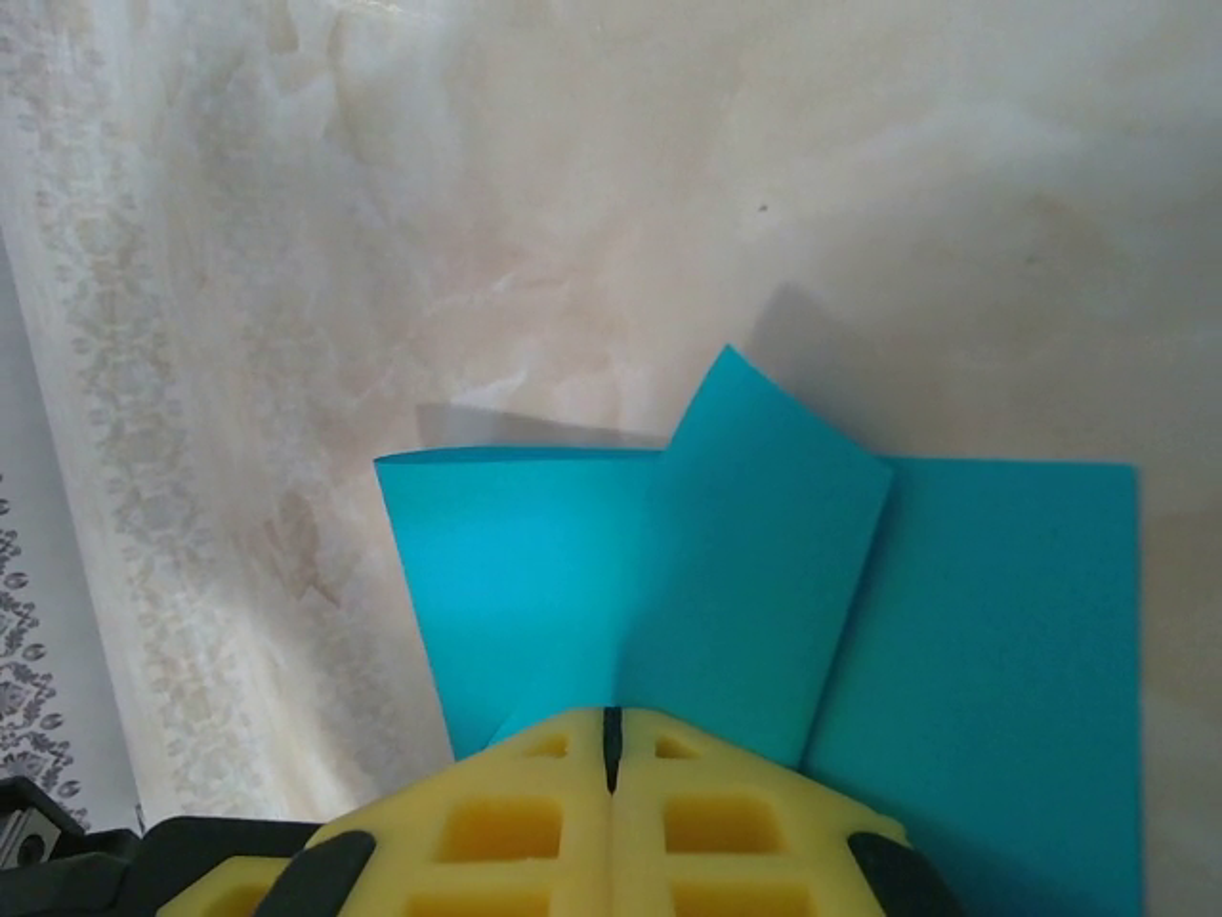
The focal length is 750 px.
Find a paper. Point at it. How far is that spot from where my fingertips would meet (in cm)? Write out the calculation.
Where the fingertips would meet: at (616, 750), depth ≈ 9.3 cm
Paper: at (978, 717), depth ≈ 6.1 cm
Forward = object depth - fingertip depth = 6.1 - 9.3 = -3.2 cm
Right of the fingertips ≈ 2.9 cm
Down from the fingertips ≈ -1.5 cm
Distance = sqrt(forward^2 + right^2 + down^2) = sqrt((-3.2)^2 + 2.9^2 + (-1.5)^2) = 4.6 cm
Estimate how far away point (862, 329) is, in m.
0.062
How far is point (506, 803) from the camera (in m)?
0.070
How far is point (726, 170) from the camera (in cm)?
6.9
